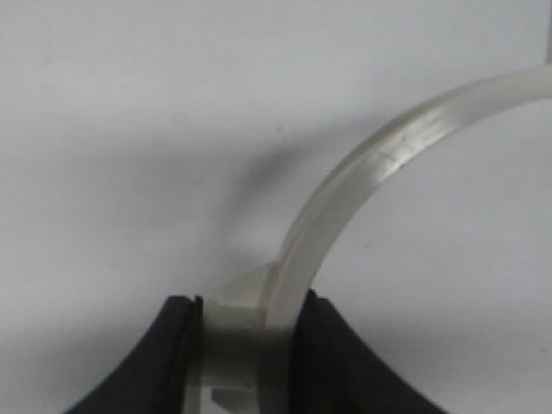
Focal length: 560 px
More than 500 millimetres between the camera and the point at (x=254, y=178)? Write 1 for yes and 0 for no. 0
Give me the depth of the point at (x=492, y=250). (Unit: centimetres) 21.7
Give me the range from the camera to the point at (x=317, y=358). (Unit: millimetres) 98
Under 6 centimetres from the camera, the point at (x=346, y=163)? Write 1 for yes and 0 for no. 0
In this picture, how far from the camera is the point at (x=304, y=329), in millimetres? 108
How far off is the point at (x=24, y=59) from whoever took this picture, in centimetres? 18.1
